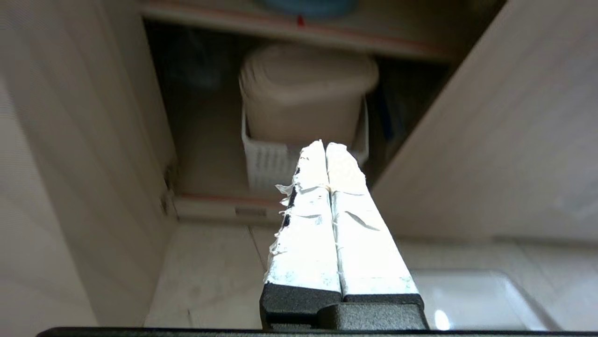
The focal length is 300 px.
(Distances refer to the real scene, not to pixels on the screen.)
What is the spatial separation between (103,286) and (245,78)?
1.268ft

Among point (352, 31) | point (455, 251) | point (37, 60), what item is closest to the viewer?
point (37, 60)

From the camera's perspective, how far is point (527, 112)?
16.47 inches

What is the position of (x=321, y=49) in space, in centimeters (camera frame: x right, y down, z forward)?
(3.8, -22.6, 55.9)

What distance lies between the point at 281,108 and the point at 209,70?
52.4 cm

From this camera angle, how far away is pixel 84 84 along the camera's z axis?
29.8 cm

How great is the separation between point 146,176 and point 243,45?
2.092 ft

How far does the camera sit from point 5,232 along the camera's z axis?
23.6 centimetres

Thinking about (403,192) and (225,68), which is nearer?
(403,192)

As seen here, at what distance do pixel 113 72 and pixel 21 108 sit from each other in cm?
13.9

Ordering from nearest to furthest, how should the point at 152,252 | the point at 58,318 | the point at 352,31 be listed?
1. the point at 58,318
2. the point at 352,31
3. the point at 152,252

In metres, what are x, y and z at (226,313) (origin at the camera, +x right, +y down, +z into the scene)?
(-0.163, 0.310, 0.660)

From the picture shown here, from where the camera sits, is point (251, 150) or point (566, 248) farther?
point (566, 248)

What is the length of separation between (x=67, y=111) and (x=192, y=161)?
1.572ft

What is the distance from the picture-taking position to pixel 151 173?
50.9cm

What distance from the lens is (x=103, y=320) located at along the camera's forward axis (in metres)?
0.419

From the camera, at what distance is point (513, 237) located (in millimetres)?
829

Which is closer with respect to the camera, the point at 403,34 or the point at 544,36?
the point at 544,36

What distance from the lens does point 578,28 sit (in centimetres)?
31.3

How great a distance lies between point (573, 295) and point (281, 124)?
935 millimetres

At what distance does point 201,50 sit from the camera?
948 millimetres

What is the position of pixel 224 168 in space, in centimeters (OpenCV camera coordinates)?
(-19.0, -0.8, 75.7)

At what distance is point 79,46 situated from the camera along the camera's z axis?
0.283 m
